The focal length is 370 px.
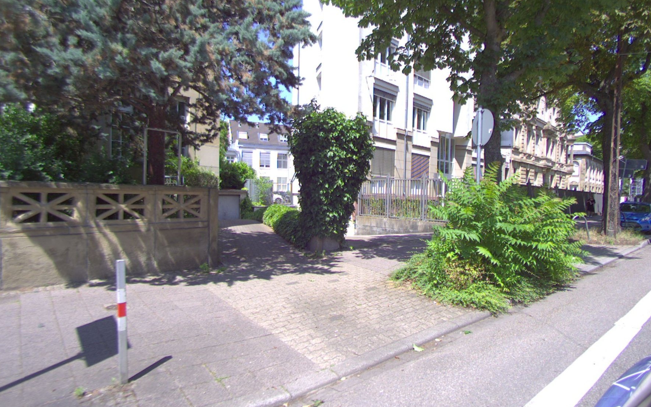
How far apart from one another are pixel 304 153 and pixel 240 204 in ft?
75.2

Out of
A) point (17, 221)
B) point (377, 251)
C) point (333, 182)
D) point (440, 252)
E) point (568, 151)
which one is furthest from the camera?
point (568, 151)

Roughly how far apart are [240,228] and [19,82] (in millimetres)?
8811

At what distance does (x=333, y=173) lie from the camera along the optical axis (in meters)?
8.12

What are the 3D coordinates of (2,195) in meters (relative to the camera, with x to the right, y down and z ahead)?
(-4.10, -0.10, 4.71)

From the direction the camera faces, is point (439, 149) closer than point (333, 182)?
No

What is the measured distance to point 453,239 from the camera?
19.1 feet

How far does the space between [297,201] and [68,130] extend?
215 inches

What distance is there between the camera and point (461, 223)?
648 centimetres

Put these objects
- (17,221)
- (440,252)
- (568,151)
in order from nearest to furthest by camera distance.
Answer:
(17,221) → (440,252) → (568,151)

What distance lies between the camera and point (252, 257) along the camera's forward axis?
7482mm

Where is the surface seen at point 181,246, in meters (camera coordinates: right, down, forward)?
(-2.46, 0.70, 6.30)

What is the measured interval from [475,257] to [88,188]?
5.91 metres

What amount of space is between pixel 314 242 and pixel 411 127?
15004mm

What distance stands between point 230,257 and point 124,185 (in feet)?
8.45

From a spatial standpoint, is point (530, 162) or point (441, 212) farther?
point (530, 162)

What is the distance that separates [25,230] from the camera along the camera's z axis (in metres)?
4.89

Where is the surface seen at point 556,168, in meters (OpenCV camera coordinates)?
(27.35, -4.02, 42.96)

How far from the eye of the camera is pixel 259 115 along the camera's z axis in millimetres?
5861

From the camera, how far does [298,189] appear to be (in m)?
8.75

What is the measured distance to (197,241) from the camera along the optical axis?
21.3 feet

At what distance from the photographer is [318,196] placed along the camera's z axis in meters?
8.13

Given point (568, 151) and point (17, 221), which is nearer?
point (17, 221)
